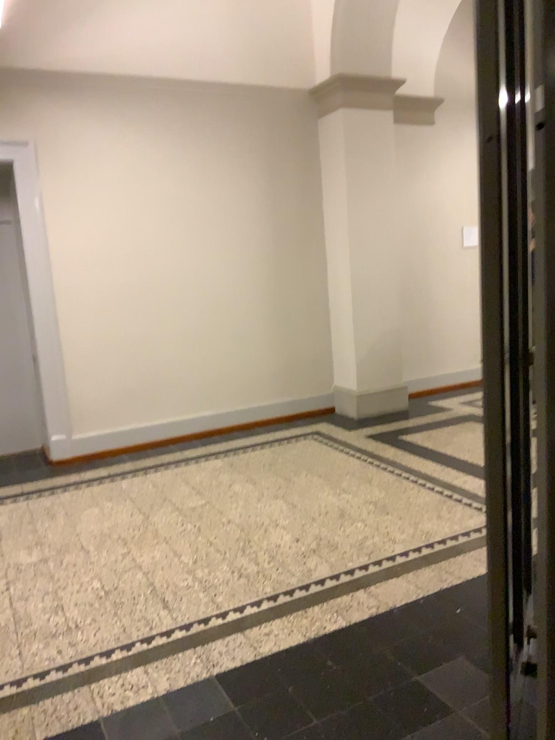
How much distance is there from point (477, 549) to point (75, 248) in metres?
3.73

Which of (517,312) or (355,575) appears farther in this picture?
(355,575)

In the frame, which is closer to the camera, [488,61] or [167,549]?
[488,61]

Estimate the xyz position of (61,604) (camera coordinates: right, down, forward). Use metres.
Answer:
(-0.97, 1.09, 2.76)

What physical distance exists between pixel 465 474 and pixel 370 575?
4.98ft

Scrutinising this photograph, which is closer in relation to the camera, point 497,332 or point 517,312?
point 497,332

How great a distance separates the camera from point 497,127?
5.03 feet

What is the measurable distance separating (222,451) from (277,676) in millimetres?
2864

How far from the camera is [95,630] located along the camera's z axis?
254 centimetres

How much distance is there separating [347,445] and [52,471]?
7.59 feet

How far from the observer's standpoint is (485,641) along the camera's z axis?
2213mm

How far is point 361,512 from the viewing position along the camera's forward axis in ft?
11.7

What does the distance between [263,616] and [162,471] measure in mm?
2170

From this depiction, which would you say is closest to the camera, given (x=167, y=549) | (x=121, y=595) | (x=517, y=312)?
(x=517, y=312)

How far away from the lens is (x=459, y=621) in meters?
2.42

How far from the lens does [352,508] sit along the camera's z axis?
11.9 ft

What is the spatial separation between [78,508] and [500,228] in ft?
10.5

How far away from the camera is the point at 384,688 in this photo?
2.06 metres

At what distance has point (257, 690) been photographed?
2084 millimetres

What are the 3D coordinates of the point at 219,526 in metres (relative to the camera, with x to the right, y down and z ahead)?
(-0.32, 0.93, 3.49)

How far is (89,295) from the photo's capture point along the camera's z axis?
4980mm

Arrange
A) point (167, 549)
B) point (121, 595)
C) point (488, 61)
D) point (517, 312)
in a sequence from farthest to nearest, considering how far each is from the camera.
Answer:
1. point (167, 549)
2. point (121, 595)
3. point (517, 312)
4. point (488, 61)

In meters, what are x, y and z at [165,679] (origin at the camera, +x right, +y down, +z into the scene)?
(-0.40, 1.13, 2.19)
